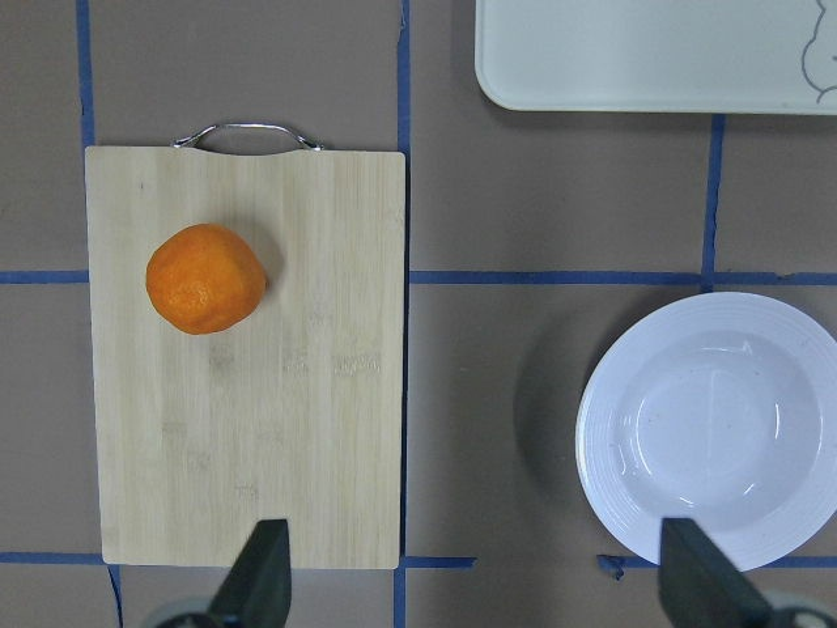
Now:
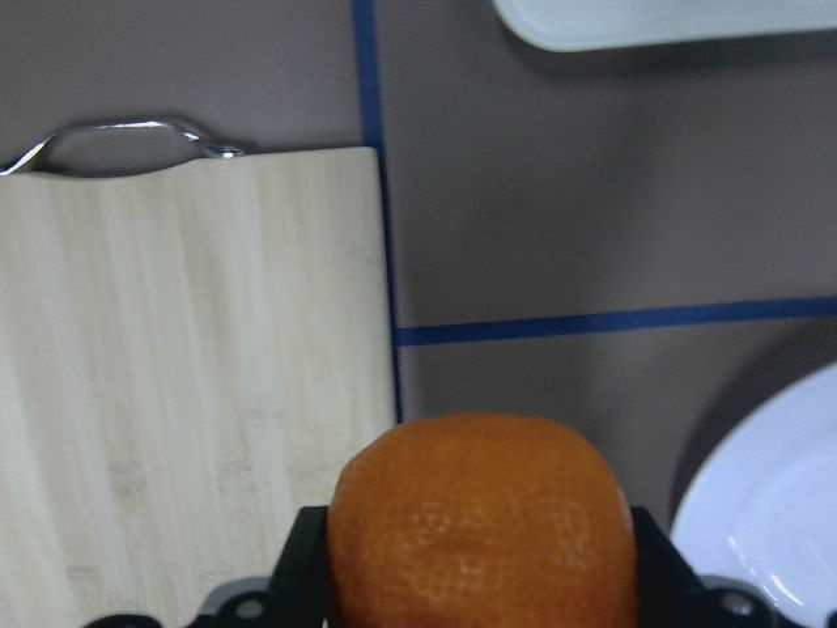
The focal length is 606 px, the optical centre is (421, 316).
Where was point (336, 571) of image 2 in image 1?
moved
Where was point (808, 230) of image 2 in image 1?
[743, 275]
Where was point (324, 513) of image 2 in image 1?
on the gripper
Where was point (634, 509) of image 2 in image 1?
on the gripper
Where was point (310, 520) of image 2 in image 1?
on the gripper
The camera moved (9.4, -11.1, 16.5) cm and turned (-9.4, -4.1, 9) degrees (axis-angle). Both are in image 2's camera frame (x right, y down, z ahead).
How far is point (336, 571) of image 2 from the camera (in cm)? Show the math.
In image 1: it moved, so can't triangulate
Estimated depth ≈ 13.2 cm
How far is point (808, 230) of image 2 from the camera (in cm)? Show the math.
In image 1: (743, 275)
Lens distortion: small
Corrected for the turn = (743, 275) rotated by (9.4, 4.1, -9) degrees = (793, 111)
Disparity in y = 111 - 230 = -119 px
Pixels from centre = 111 - 316 = -205 px
Depth = (focal length · move down - pixels from centre · move ahead) / disparity = (606 · (-11.1) - (-205) · 16.5) / (-119) = (-6726.6 - (-3382.5)) / (-119) = -3344.1 / (-119) = 28.1 cm
